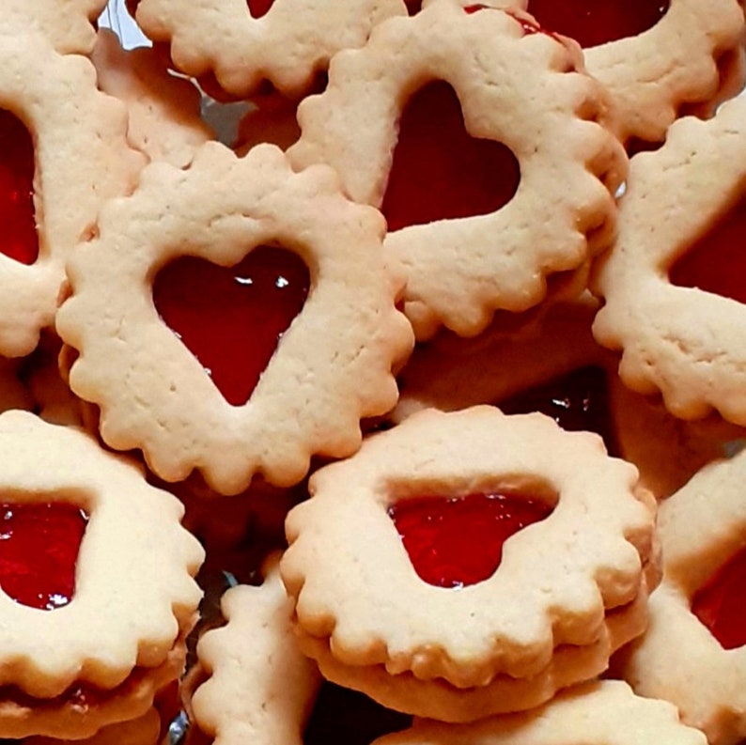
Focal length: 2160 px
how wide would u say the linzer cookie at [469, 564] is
2.0 inches
